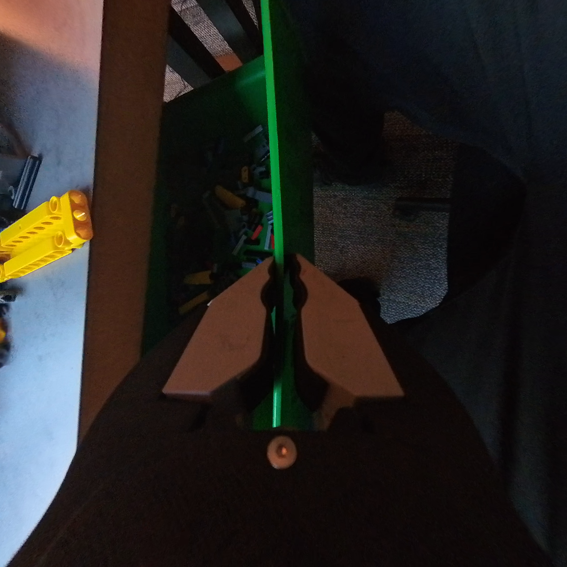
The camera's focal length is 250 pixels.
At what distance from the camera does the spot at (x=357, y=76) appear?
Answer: About 21.9cm
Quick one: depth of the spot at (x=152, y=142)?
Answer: About 13.2cm
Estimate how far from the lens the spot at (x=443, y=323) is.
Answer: About 19.7cm
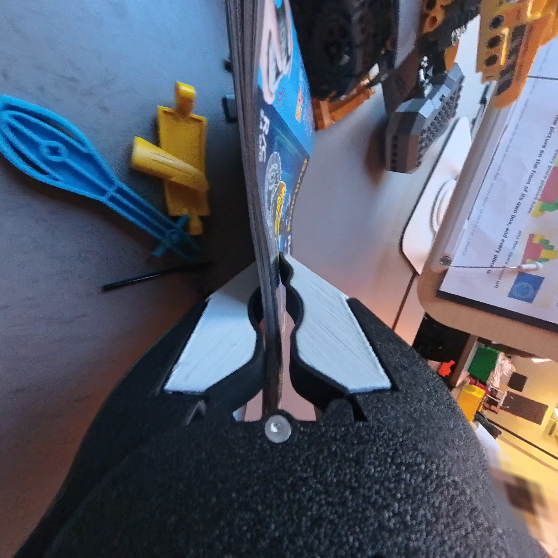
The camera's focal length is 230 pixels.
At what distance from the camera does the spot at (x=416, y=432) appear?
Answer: About 5.5cm
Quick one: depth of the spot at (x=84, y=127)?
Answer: About 10.4cm
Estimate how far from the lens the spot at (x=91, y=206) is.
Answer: About 11.3cm
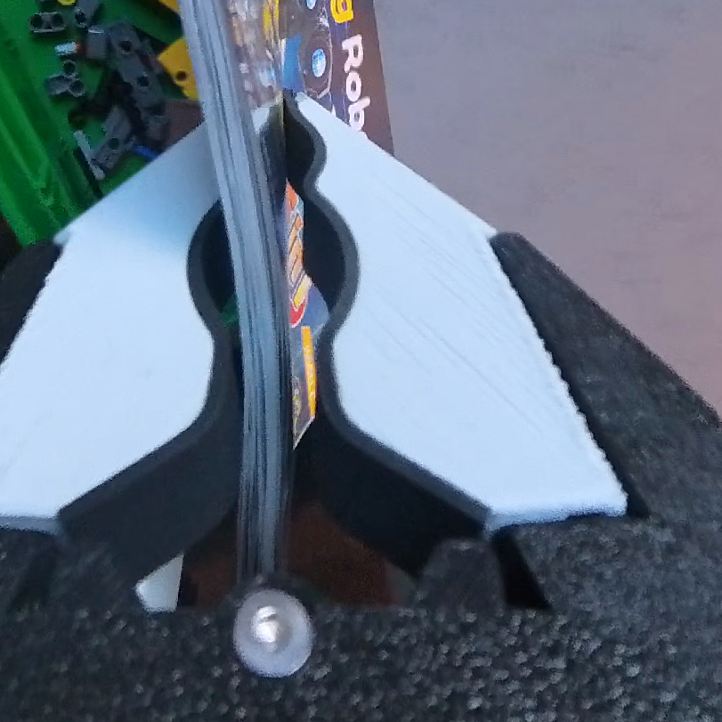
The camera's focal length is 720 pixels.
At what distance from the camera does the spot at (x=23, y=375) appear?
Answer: About 7.5cm
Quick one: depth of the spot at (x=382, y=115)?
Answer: About 18.6cm
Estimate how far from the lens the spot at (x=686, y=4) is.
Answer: About 20.2cm
